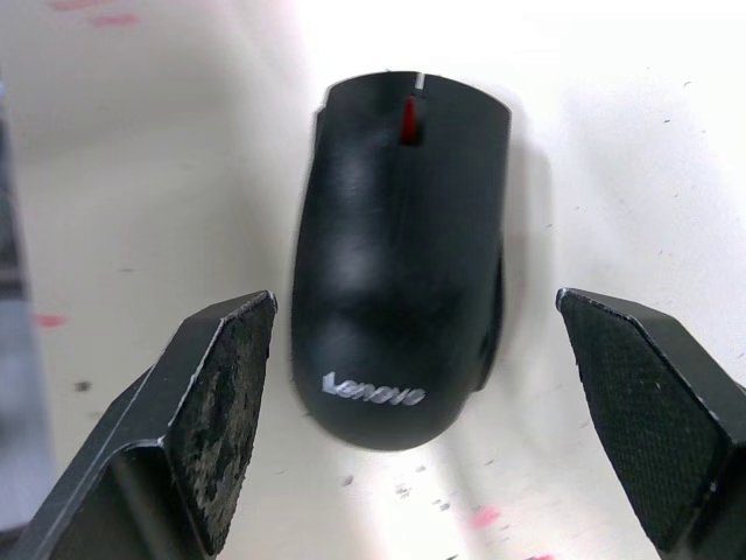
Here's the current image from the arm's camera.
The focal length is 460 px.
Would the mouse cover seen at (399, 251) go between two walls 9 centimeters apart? Yes
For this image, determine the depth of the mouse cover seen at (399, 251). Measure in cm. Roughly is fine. 12 centimeters
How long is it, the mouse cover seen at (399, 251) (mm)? 107 millimeters
